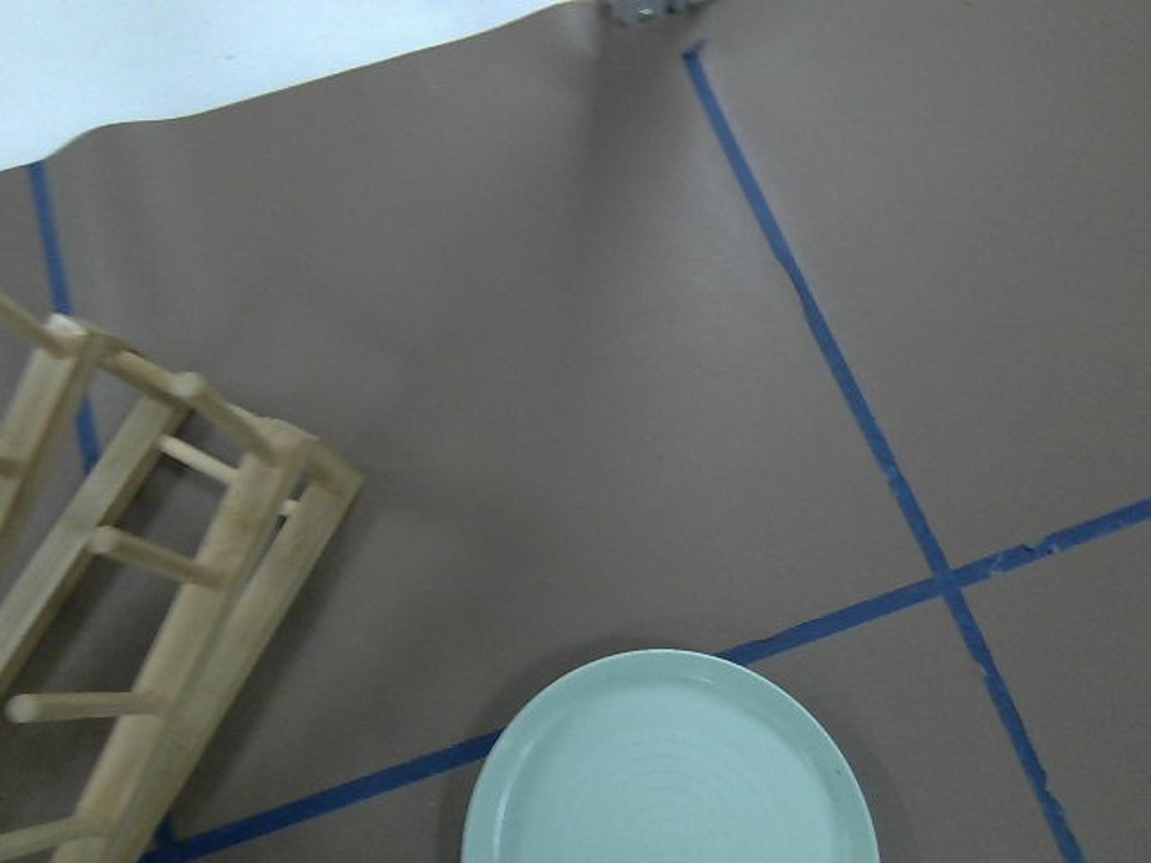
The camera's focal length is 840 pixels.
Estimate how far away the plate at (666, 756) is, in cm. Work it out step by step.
Actual size ≈ 16.7 cm
Edge pixels: (490, 756), (842, 756)
Size in pixels = 842 - 490 = 352 px
Distance from the camera = focal length × actual size / size in pixels = 840 × 16.7 / 352 = 39.9 cm
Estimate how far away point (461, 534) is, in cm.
43.3
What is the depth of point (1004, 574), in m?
0.43
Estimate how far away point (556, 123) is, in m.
0.51
